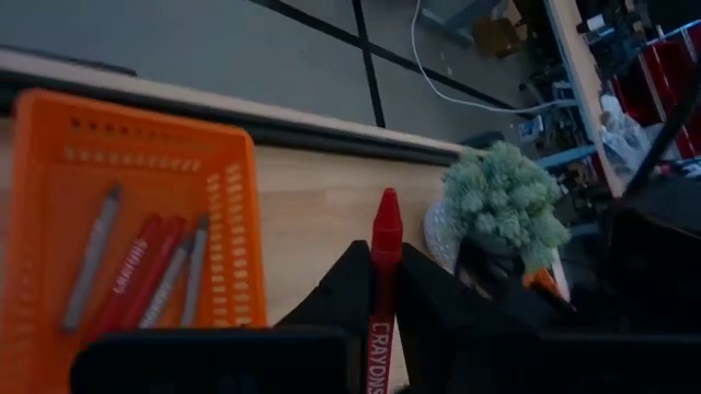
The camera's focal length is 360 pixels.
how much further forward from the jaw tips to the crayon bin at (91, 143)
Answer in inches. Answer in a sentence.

The forward offset of the crayon bin at (91, 143) from the gripper's fingertips along the tool axis is 4.1 inches.

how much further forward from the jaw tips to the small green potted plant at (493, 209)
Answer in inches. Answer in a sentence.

The forward offset of the small green potted plant at (493, 209) from the gripper's fingertips along the tool axis is 9.0 inches.

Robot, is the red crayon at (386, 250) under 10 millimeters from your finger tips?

No.

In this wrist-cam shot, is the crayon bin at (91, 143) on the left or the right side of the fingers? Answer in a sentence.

The side of the gripper that the crayon bin at (91, 143) is on is the left.

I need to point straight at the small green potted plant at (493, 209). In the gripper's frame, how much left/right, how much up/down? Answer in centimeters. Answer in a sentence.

To line the gripper up with the small green potted plant at (493, 209) in its own frame, it should move 12.7 centimeters right and 7.2 centimeters down.

